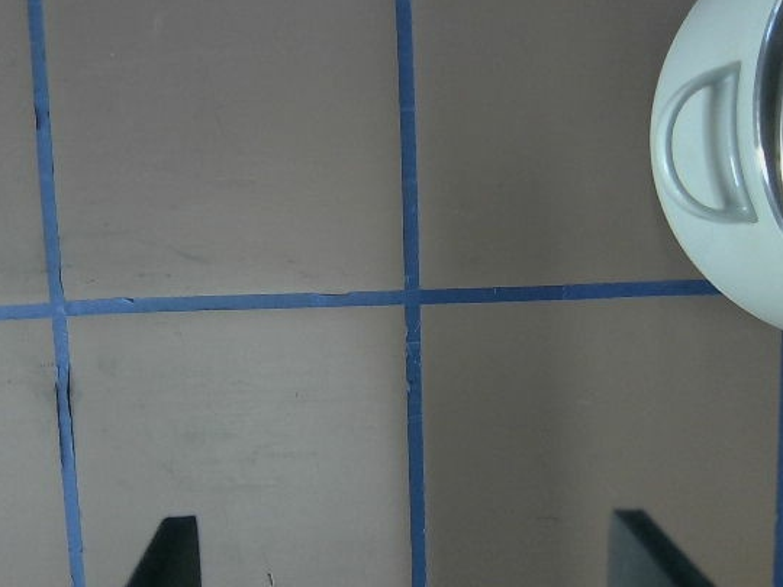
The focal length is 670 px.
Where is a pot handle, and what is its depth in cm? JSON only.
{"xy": [724, 78], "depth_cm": 30.5}
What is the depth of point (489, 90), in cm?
42.4
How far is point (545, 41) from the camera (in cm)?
42.0
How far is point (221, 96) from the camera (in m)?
0.435
